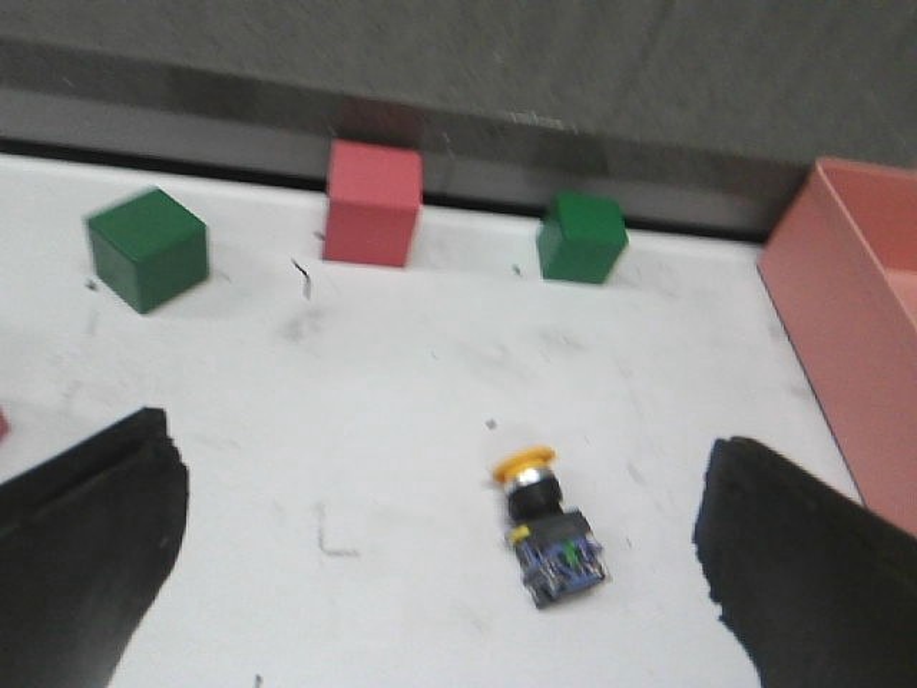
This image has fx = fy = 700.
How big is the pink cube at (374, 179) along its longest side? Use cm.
Approximately 7.9 centimeters.
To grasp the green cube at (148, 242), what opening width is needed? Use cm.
7.1 centimeters, roughly.
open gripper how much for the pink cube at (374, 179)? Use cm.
Maybe 5.5 centimeters.
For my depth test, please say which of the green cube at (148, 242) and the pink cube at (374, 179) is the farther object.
Looks like the pink cube.
